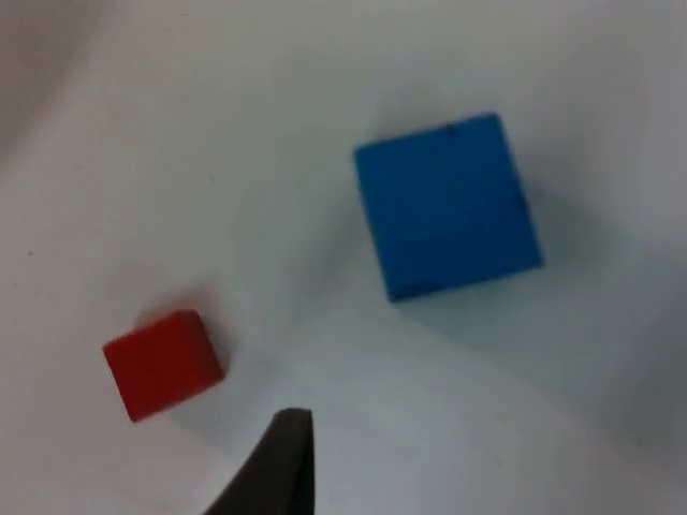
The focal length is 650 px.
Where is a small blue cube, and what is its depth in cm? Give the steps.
Pixel: (444, 201)
Edge pixels: (428, 131), (466, 283)
Apparent size = √((466 - 428)² + (283 - 131)²) = 157 px
Real size ≈ 5.0 cm
Depth = focal length · real size / apparent size = 650 · 5.0 / 157 = 20.7 cm
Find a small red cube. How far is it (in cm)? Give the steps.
Pixel: (163, 364)
Edge pixels: (117, 384), (210, 342)
Apparent size = √((210 - 117)² + (384 - 342)²) = 102 px
Real size ≈ 3.6 cm
Depth = focal length · real size / apparent size = 650 · 3.6 / 102 = 22.9 cm
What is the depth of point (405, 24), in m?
0.265
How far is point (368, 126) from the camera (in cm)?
26.1
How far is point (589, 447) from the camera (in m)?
0.245
